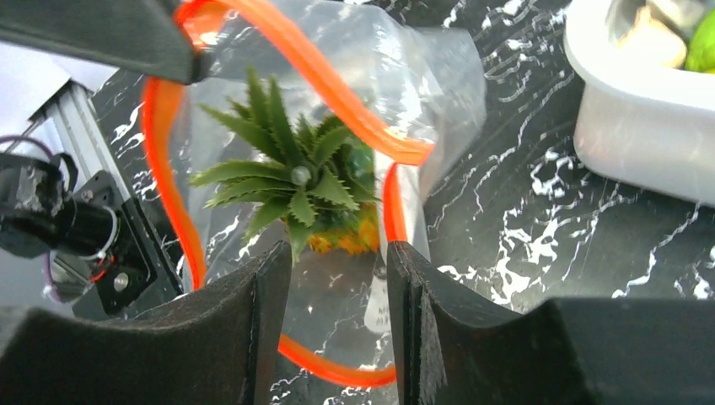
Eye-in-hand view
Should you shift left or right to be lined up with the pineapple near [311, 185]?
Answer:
Left
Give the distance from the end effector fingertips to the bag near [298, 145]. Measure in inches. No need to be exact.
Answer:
2in
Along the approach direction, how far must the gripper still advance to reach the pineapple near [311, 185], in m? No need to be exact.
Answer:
0.04m
